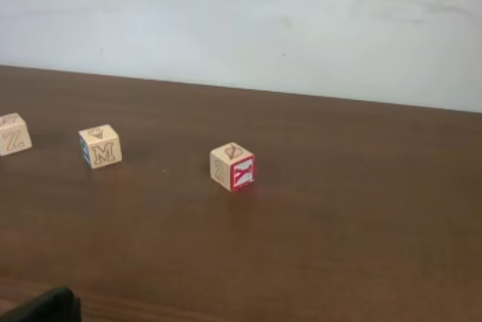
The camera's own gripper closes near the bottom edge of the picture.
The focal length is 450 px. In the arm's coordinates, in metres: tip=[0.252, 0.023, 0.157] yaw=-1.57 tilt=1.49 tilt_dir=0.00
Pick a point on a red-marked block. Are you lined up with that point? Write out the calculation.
Red-marked block: pixel (232, 165)
Spot straight below the gripper: below the image
Gap right in the image ~ -0.052 m
Gap up in the image ~ 0.279 m
Image right, in the arm's axes = (cos(yaw), sin(yaw)) = (cos(-1.57), sin(-1.57)) = (0.001, -1.000)
Image up, in the arm's axes = (-sin(yaw), cos(yaw)) = (1.000, 0.001)
Move = gap right * image right + gap up * image up = -0.052 * (0.001, -1.000) + 0.279 * (1.000, 0.001) = (0.279, 0.052) m
New position = tip + move = (0.252, 0.023) + (0.279, 0.052) = (0.531, 0.075) m
Length of the move = sqrt(0.279**2 + 0.052**2) = 0.284 m
Lined up (within 0.02 m)? 0.284 >= 0.02, so no
